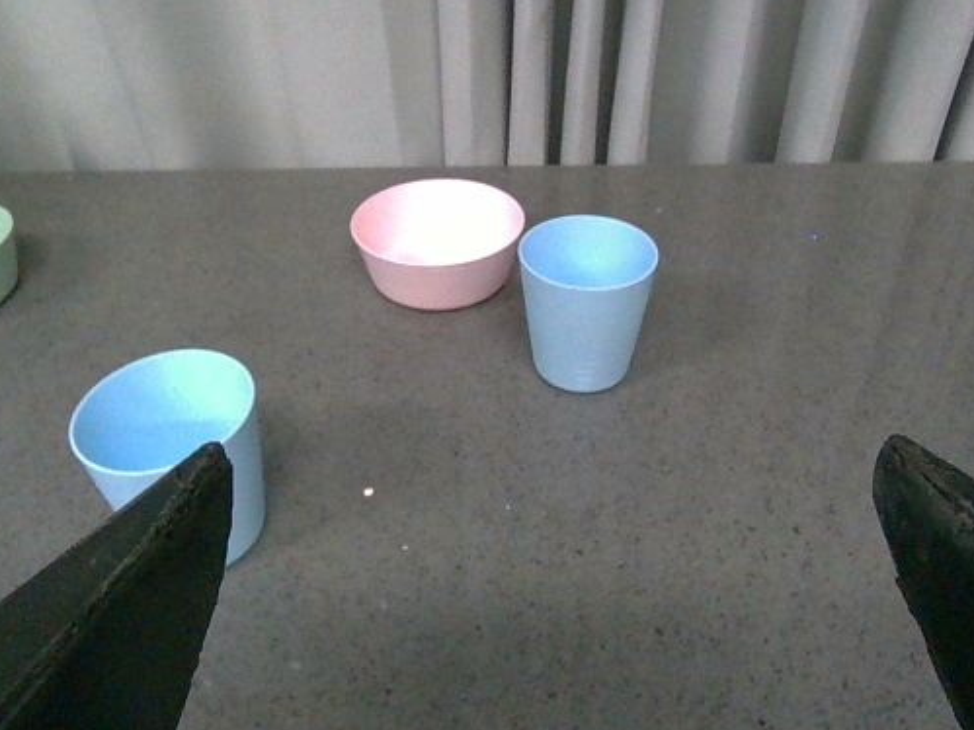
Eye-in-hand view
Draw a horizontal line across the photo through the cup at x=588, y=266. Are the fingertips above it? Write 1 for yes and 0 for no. 0
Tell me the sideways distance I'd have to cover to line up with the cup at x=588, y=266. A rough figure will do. right 5 cm
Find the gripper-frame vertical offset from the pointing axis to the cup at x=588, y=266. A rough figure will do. down 15 cm
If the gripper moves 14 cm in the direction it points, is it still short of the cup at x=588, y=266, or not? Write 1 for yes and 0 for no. 1
